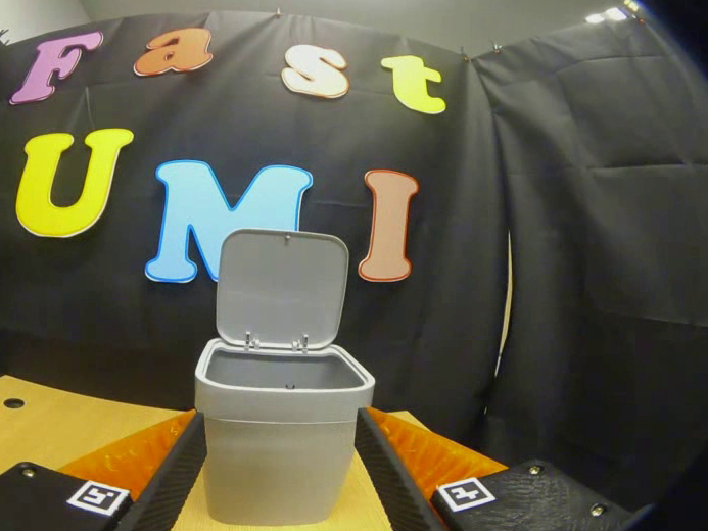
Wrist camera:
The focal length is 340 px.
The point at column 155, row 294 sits five hundred eighty-three millimetres from the camera.
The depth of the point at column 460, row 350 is eight hundred forty-five millimetres.
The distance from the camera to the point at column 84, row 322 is five hundred twenty-three millimetres.
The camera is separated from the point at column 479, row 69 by nine hundred one millimetres.
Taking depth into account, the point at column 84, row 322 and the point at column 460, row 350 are nine hundred fifty-four millimetres apart.
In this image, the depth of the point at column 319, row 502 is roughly three hundred twenty-nine millimetres.
